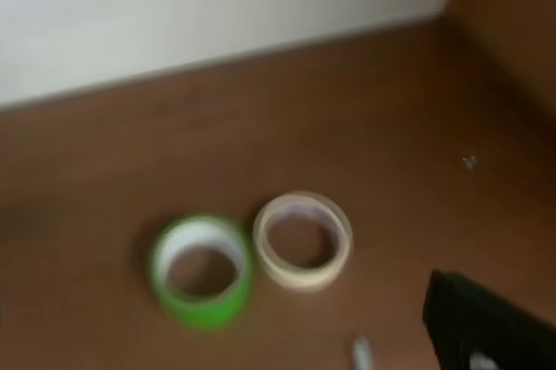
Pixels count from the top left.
Which gripper side, right or left, should face the beige roll at (302, 241) for a sideways push, as the camera sees it?
right
If things can only be pushed leftward in the camera's view, which of the glossy green tape roll at (200, 271) or the beige roll at (302, 241) should be pushed to widen the gap between them?
the glossy green tape roll
